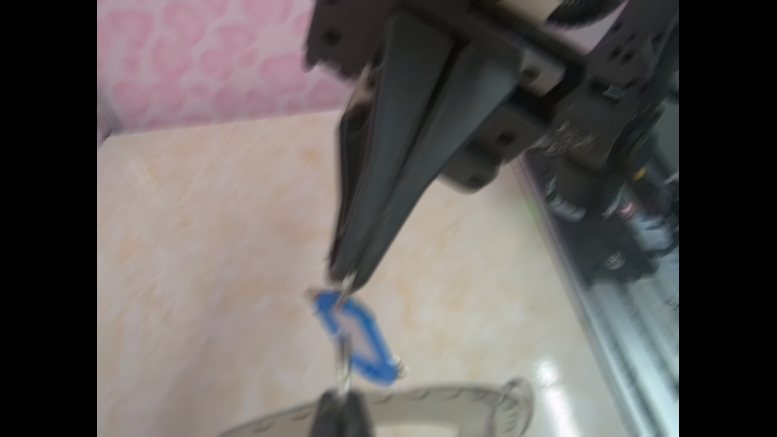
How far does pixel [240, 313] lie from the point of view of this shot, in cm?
Around 41 cm.
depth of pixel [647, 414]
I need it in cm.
I'd say 35 cm.
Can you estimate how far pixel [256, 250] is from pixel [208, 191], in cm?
I'd say 15 cm.
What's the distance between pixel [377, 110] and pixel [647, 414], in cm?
That's roughly 36 cm.
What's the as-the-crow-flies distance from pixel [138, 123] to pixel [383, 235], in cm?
That's roughly 81 cm.
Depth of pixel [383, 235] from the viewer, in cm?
That's 12 cm.
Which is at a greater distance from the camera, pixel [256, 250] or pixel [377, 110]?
The more distant is pixel [256, 250].
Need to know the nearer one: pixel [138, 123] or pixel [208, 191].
Pixel [208, 191] is closer.
